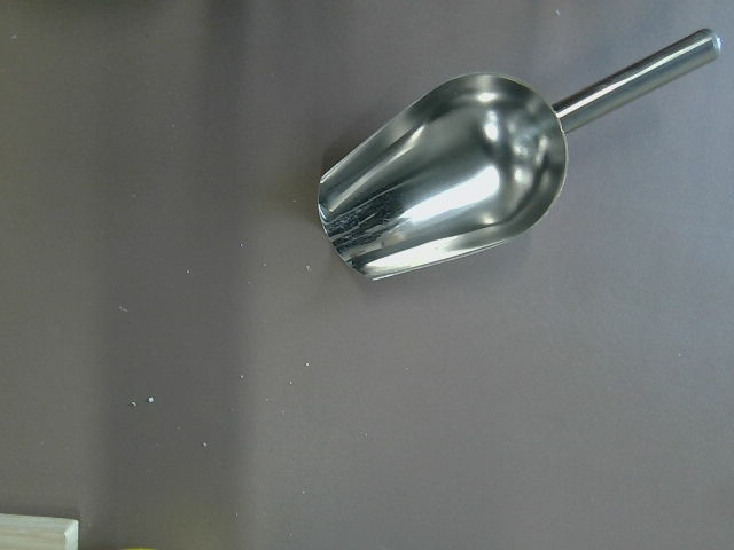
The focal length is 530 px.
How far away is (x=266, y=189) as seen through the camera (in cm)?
33.2

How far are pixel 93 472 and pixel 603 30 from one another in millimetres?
433

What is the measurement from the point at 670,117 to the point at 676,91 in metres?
0.017

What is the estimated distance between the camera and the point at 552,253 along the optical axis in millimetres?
348

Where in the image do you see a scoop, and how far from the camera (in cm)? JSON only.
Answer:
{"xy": [449, 190], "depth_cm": 31.4}

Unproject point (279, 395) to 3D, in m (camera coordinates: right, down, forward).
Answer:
(-0.058, 0.080, 0.345)

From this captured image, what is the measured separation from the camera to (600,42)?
1.107ft

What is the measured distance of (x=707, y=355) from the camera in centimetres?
36.1

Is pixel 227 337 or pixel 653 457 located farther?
pixel 653 457

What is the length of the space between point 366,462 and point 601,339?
0.177m

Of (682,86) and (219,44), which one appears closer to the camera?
(219,44)

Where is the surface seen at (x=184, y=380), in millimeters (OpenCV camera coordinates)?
(-118, 69, 340)

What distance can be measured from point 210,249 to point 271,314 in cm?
5.6

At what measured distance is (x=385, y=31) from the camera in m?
0.328

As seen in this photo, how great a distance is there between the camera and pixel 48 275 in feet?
1.078

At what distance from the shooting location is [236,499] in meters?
0.349

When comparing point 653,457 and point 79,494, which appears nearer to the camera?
point 79,494

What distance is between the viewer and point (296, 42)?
326 mm
